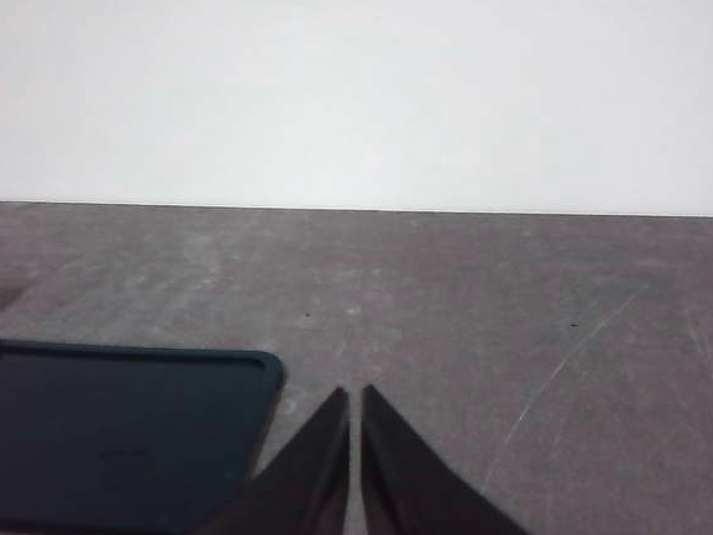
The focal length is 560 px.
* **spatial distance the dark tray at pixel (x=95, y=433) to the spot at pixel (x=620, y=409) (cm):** 33.6
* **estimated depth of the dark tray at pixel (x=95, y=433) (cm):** 34.4
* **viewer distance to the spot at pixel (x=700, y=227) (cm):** 67.4
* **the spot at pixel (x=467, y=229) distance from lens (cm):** 67.4
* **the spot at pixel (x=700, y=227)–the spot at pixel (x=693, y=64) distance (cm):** 18.8
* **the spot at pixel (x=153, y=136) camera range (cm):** 72.2
